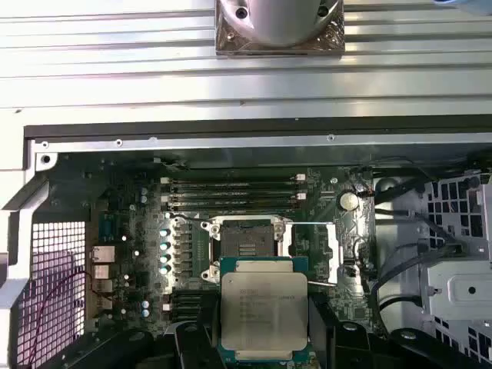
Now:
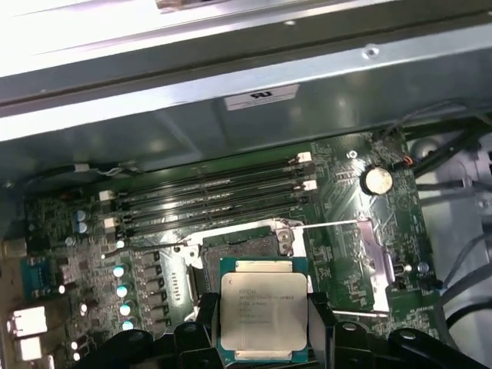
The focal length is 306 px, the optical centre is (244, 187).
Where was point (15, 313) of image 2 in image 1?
[95, 247]
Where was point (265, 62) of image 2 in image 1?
[283, 135]
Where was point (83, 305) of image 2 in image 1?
[136, 251]
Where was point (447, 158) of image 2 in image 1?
[401, 194]
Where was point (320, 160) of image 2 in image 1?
[311, 180]
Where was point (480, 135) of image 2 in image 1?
[425, 182]
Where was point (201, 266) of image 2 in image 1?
[219, 239]
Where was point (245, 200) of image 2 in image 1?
[256, 199]
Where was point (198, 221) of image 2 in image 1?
[222, 208]
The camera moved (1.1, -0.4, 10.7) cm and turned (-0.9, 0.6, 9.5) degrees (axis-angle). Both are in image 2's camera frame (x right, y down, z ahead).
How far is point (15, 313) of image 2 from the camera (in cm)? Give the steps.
Match in image 1: (95, 247)
Lens distortion: small
Corrected for the turn = (95, 247) rotated by (0.9, -0.6, -9.5) degrees = (103, 266)
Parallax in x = 103 − 15 = 88 px
Pixels from centre = 103 − 244 = -141 px
Depth = (focal length × move right − pixels from centre × move ahead) / parallax = (306 × 1.1 − (-141) × 10.7) / 88 = (336.6 − (-1508.7)) / 88 = 1845.3 / 88 = 21.0 cm
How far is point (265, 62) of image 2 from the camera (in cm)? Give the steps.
Match in image 1: (283, 135)
Lens distortion: small
Corrected for the turn = (283, 135) rotated by (0.9, -0.6, -9.5) degrees = (270, 125)
Parallax in y = 125 − 62 = 63 px
Pixels from centre = 125 − 187 = -62 px
Depth = (focal length × move down − pixels from centre × move ahead) / parallax = (306 × (-0.4) − (-62) × 10.7) / 63 = (-122.4 − (-663.4)) / 63 = 541 / 63 = 8.6 cm
